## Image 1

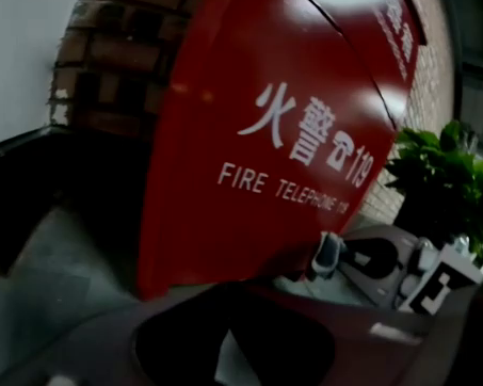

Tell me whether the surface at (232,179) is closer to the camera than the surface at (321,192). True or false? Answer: true
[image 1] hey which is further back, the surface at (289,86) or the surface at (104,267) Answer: the surface at (104,267)
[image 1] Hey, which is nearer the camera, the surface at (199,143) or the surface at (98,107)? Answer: the surface at (199,143)
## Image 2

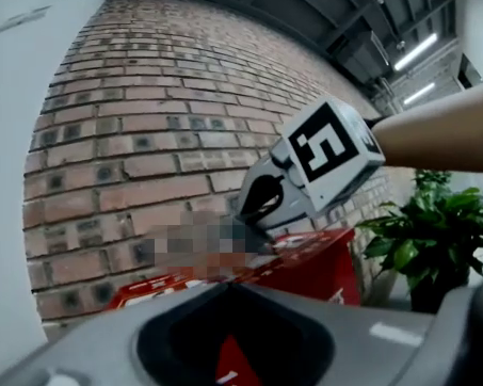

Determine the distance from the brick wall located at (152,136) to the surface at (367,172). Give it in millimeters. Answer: approx. 396 mm
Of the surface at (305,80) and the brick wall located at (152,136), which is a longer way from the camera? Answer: the surface at (305,80)
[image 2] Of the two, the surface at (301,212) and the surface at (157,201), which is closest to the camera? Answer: the surface at (301,212)
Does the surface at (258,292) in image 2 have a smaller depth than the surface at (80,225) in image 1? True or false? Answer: true
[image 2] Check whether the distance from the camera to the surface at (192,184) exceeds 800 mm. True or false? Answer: false
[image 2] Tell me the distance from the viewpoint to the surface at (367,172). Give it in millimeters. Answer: approx. 115 mm
